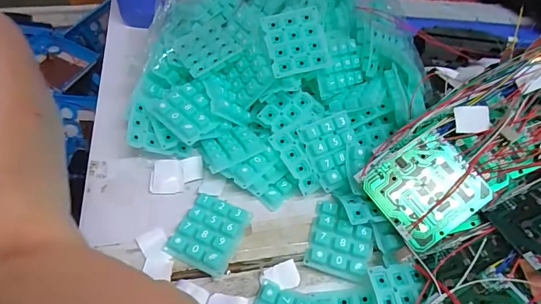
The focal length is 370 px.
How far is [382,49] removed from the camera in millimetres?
361

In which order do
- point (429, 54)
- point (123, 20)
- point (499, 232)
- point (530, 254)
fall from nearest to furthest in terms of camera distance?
point (530, 254) → point (499, 232) → point (429, 54) → point (123, 20)

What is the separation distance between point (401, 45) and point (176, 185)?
26.1 cm

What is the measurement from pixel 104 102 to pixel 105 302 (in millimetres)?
335

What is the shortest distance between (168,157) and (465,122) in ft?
0.80

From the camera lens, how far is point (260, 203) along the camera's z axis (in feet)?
1.03

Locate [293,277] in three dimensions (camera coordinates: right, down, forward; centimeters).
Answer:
(1.8, 9.7, 28.8)

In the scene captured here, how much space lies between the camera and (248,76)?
13.07 inches

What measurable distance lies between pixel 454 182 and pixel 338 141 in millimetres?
95

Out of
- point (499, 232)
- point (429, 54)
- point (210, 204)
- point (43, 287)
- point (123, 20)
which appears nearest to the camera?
point (43, 287)

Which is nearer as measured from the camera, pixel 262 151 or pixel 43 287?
pixel 43 287

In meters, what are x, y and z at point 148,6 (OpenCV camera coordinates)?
(-0.152, -0.180, 0.461)

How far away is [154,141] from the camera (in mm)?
327

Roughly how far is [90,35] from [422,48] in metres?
0.77

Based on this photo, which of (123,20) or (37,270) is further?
(123,20)

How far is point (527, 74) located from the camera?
289 mm

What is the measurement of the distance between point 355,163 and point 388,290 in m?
0.10

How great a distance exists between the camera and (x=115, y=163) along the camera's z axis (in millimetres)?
333

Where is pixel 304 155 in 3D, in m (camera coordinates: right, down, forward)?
(0.029, 0.003, 0.314)

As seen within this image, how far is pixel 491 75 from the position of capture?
0.967ft

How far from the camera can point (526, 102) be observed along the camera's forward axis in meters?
0.29

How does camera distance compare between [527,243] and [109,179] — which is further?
[109,179]

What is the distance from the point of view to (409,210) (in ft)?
0.92
